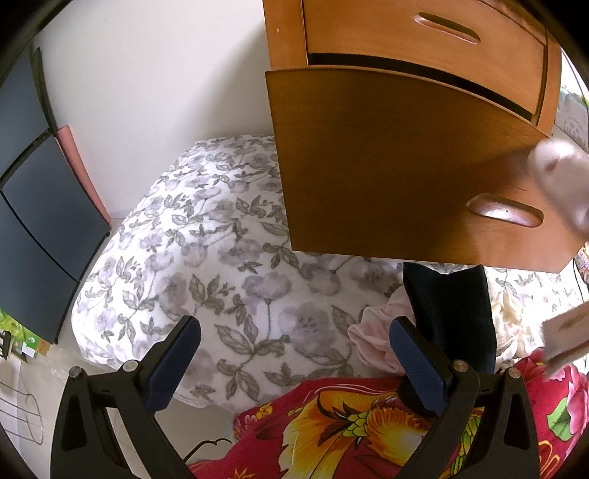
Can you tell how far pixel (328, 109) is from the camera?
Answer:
Roughly 101 millimetres.
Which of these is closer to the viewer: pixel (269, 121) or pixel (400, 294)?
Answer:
It looks like pixel (400, 294) is nearer.
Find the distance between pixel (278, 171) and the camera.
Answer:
498 millimetres, roughly.
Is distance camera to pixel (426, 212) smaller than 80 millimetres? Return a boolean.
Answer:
false
